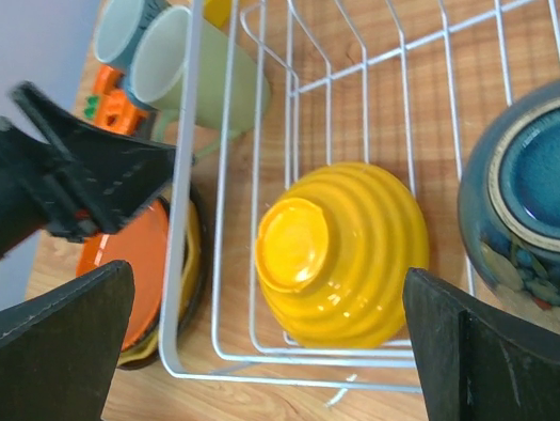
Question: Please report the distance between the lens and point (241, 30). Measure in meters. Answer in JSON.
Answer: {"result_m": 0.480}

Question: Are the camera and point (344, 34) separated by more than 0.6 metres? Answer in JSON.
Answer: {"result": false}

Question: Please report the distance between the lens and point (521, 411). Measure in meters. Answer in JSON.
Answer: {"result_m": 0.073}

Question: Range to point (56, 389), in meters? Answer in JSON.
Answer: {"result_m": 0.100}

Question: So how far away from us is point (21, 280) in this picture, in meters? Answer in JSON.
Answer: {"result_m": 0.703}

